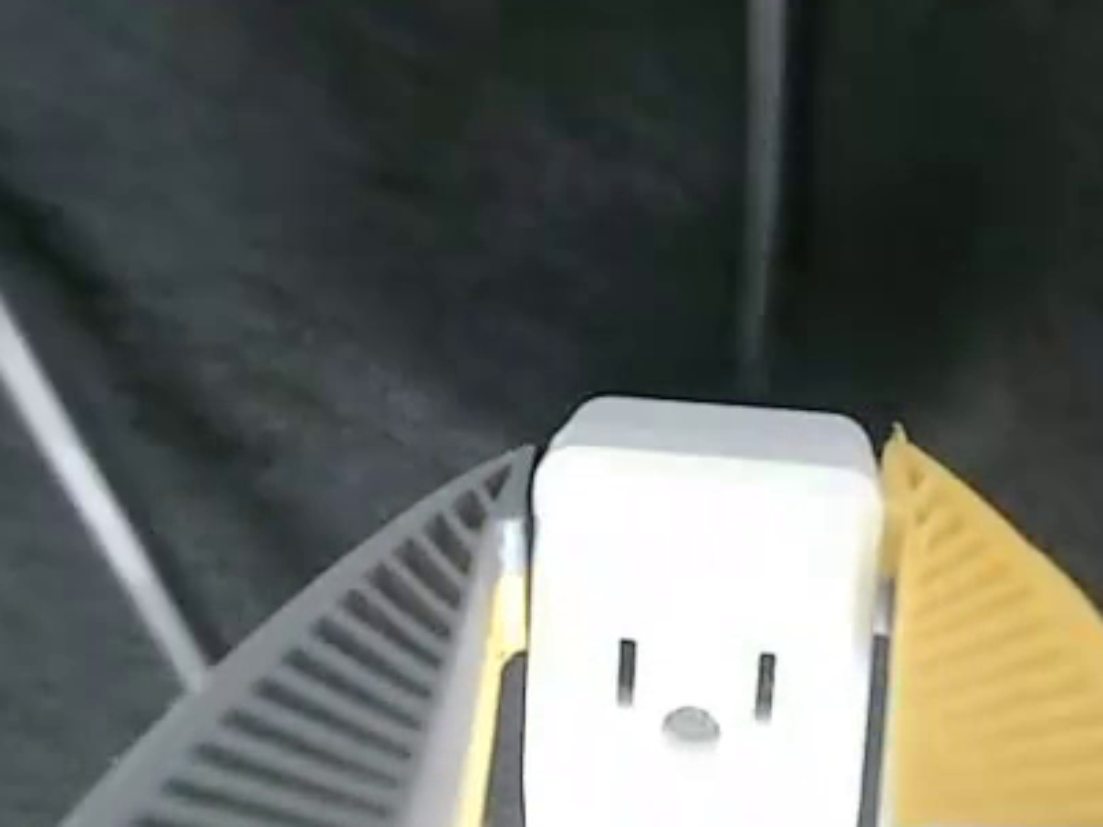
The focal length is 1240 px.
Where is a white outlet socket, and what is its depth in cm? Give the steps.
Position in the image: (702, 672)
Endpoints: (526, 680), (867, 696)
Apparent size = sqrt((867 - 526)**2 + (696 - 680)**2) = 341 px
Physical size ~ 3.1 cm
Distance = focal length * physical size / apparent size = 1240 * 3.1 / 341 = 11.3 cm
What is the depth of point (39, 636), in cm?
14.1
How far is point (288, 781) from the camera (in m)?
0.085
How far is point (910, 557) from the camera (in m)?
0.107
